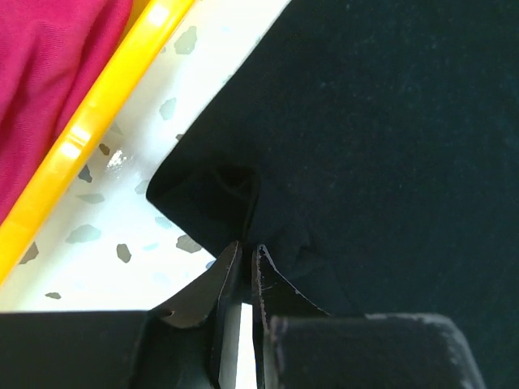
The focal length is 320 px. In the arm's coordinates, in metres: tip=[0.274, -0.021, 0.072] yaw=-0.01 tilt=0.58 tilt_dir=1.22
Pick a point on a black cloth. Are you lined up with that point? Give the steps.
Black cloth: at (358, 147)
Going straight down, the gripper lands at: (231, 210)
Gap right in the picture ≈ 0.088 m
Gap up in the picture ≈ 0.037 m
Picture right, in the arm's axes = (cos(yaw), sin(yaw)) = (cos(-0.01), sin(-0.01)) = (1.000, -0.010)
Picture up, in the arm's axes = (-sin(yaw), cos(yaw)) = (0.010, 1.000)
Move = gap right × picture right + gap up × picture up = 0.088 × (1.000, -0.010) + 0.037 × (0.010, 1.000) = (0.088, 0.036) m
New position = tip + move = (0.274, -0.021) + (0.088, 0.036) = (0.362, 0.015) m
Distance to move = √(0.088² + 0.036²) = 0.095 m
Lined up (within 0.02 m)? 0.095 ≥ 0.02, so no
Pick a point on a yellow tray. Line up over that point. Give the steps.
Yellow tray: at (154, 20)
Going straight down, the gripper lands at: (231, 210)
Gap right in the picture ≈ -0.034 m
Gap up in the picture ≈ 0.095 m
Picture right, in the arm's axes = (cos(yaw), sin(yaw)) = (cos(-0.01), sin(-0.01)) = (1.000, -0.010)
Picture up, in the arm's axes = (-sin(yaw), cos(yaw)) = (0.010, 1.000)
Move = gap right × picture right + gap up × picture up = -0.034 × (1.000, -0.010) + 0.095 × (0.010, 1.000) = (-0.033, 0.095) m
New position = tip + move = (0.274, -0.021) + (-0.033, 0.095) = (0.241, 0.074) m
Distance to move = √((-0.033)² + 0.095²) = 0.101 m
Lined up before moving (within 0.02 m)? 0.101 ≥ 0.02, so no
